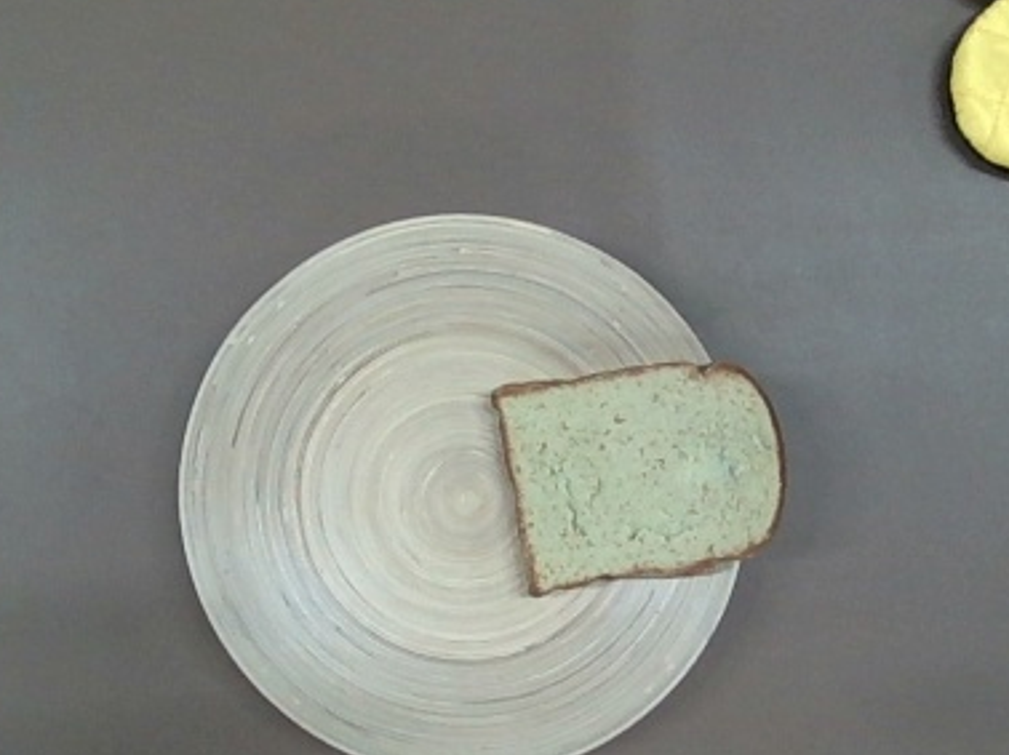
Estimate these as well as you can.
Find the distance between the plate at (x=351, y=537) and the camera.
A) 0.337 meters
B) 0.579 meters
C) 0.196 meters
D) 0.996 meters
B
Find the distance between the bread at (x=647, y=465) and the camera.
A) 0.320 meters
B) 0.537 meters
B
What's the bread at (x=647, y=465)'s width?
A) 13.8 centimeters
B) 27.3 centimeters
A
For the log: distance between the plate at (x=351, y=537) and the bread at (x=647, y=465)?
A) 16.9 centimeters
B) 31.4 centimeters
A
